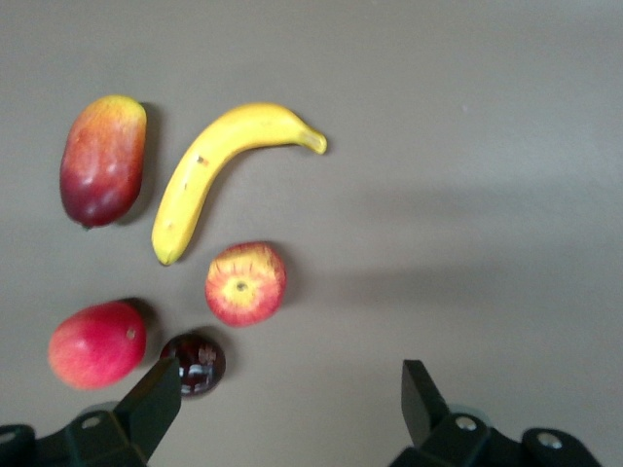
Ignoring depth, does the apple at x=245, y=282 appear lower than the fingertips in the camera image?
no

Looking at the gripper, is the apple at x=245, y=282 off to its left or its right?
left

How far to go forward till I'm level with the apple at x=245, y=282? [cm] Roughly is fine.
15

